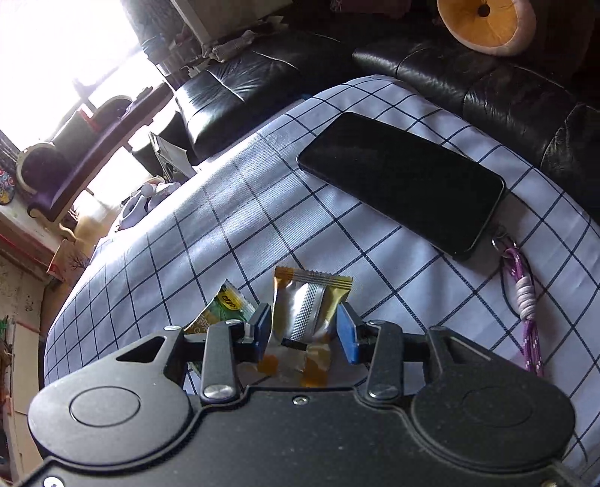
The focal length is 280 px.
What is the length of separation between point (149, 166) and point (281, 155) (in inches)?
60.49

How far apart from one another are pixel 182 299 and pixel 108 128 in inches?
96.44

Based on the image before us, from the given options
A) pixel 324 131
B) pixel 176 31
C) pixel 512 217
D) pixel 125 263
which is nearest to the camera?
pixel 512 217

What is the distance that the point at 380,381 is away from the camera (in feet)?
0.196

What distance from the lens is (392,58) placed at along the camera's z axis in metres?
0.763

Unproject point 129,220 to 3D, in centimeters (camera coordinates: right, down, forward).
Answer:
(-44.6, -6.0, 61.7)

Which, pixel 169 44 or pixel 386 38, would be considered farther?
pixel 169 44

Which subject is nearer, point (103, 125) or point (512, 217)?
point (512, 217)

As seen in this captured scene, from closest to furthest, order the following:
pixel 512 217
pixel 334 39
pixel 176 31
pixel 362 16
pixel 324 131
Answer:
pixel 512 217
pixel 324 131
pixel 334 39
pixel 362 16
pixel 176 31

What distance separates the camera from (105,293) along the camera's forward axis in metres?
0.266

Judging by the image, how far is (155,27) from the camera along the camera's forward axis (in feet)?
4.833

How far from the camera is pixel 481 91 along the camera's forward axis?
541mm

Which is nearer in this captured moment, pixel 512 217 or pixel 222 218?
pixel 512 217

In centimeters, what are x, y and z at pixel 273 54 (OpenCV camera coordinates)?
(-14.3, -90.0, 110.0)

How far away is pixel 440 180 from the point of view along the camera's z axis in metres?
0.183

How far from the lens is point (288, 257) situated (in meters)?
0.209

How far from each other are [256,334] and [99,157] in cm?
248.0

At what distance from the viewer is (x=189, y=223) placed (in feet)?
0.864

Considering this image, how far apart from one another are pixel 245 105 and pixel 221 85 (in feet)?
1.434

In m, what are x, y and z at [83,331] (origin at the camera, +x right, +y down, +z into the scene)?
(-0.275, 0.110, 0.256)

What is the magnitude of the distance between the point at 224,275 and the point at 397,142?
179 millimetres

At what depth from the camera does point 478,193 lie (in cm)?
16.8

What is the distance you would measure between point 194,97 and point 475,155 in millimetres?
1502
